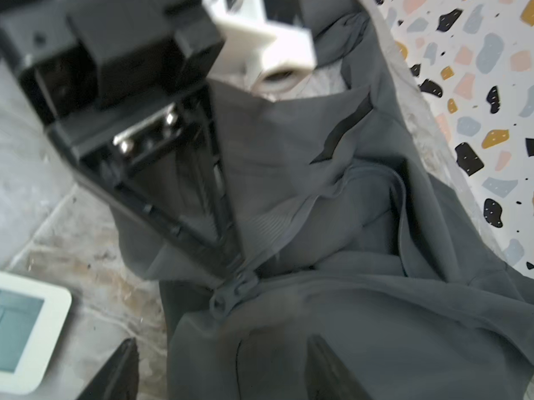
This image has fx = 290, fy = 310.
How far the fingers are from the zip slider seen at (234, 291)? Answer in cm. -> Close to 4.0 centimetres.
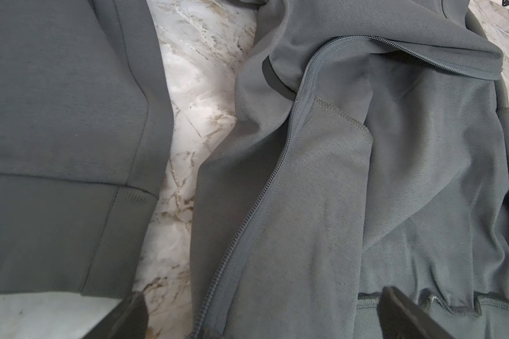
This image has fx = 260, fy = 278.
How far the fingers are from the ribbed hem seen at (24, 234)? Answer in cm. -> Close to 12.4 centimetres.
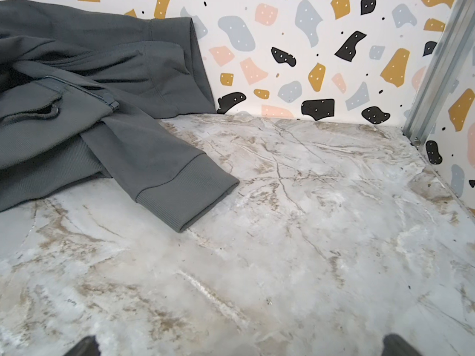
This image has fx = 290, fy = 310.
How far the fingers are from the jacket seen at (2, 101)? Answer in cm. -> Close to 36.9 centimetres.
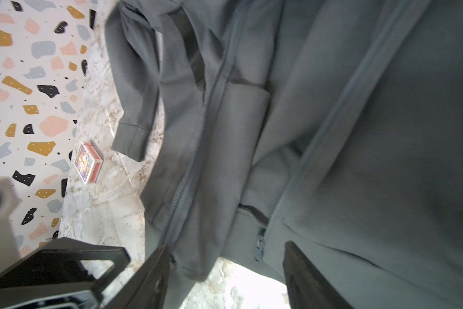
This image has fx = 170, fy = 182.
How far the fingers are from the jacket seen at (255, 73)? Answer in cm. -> Close to 16.5 centimetres.
